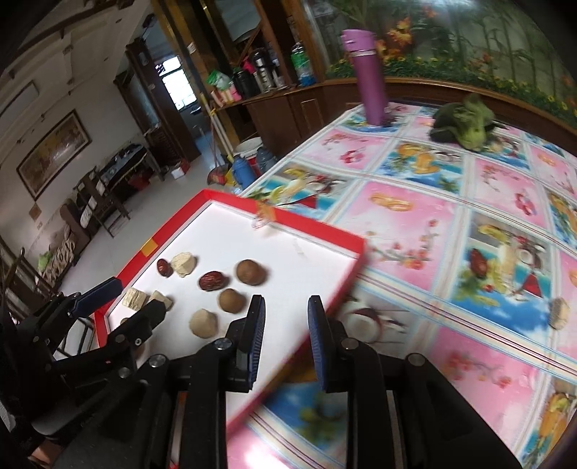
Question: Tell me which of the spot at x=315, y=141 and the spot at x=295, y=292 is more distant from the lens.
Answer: The spot at x=315, y=141

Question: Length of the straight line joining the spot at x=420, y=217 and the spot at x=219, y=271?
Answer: Around 8.9 inches

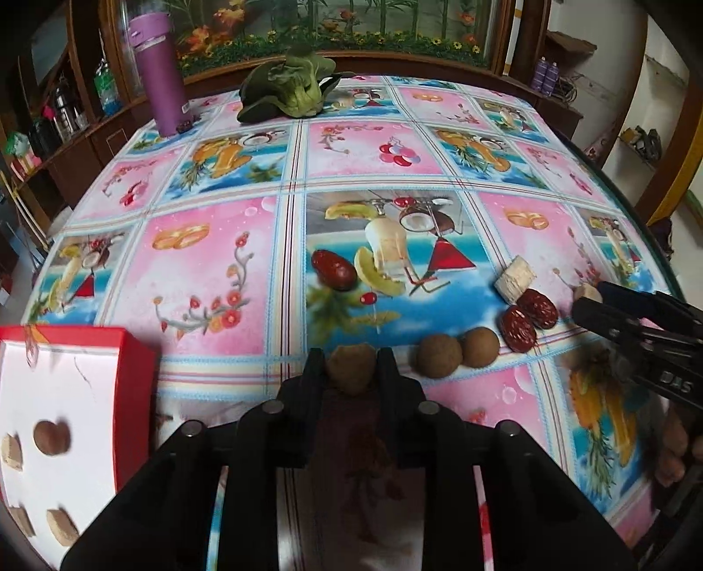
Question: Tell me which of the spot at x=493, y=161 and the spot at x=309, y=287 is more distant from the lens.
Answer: The spot at x=493, y=161

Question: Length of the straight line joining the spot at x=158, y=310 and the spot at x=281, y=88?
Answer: Around 10.6 inches

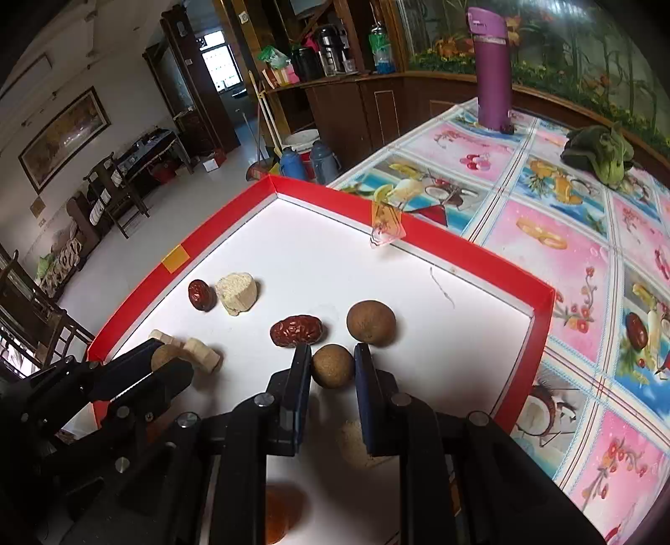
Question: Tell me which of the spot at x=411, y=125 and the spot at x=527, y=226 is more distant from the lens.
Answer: The spot at x=411, y=125

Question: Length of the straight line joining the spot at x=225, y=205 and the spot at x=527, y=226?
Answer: Around 10.9 inches

